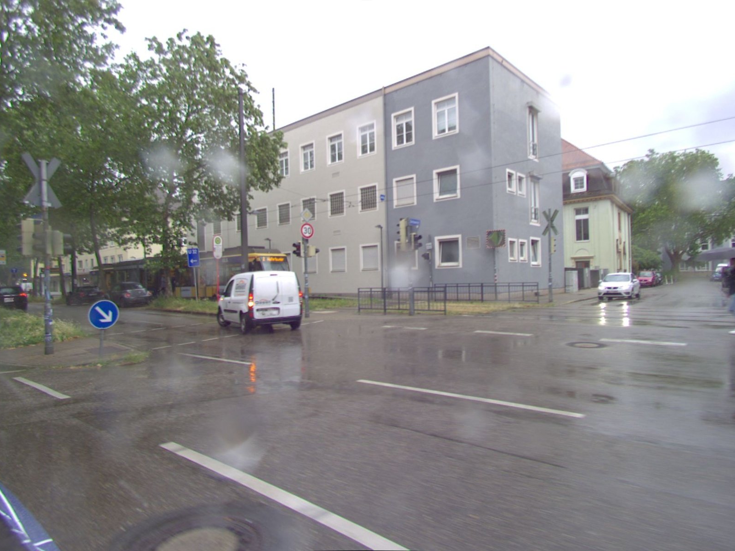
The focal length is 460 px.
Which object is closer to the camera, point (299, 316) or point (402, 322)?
point (299, 316)

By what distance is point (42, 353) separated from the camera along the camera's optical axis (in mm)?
10904

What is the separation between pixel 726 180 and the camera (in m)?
73.3

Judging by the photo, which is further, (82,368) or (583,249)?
(583,249)

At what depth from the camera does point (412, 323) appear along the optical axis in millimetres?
14133

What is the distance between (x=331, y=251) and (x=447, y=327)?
67.9ft

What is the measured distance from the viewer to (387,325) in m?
13.8

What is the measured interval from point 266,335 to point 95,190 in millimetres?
23161

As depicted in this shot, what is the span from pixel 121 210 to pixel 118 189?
2485mm

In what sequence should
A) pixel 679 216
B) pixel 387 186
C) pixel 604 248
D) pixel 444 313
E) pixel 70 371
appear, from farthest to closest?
pixel 679 216
pixel 604 248
pixel 387 186
pixel 444 313
pixel 70 371

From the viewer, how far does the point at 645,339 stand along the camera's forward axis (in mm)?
9374

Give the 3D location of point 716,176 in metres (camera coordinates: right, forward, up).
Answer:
(52.69, 68.79, 14.56)

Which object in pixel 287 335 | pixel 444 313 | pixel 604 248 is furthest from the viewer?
pixel 604 248

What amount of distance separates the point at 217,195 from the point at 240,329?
16.4 m

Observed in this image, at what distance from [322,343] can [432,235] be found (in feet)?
55.8

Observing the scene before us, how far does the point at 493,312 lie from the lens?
17.2 metres

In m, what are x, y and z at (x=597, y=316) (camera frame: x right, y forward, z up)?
(7.10, 14.09, -1.22)

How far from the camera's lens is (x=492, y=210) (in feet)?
79.8

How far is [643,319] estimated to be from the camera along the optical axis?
1306 cm

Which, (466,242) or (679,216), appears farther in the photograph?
(679,216)

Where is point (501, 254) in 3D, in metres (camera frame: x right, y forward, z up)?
(7.27, 24.78, 1.11)

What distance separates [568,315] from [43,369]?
14.3 m

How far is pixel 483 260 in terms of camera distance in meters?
24.6
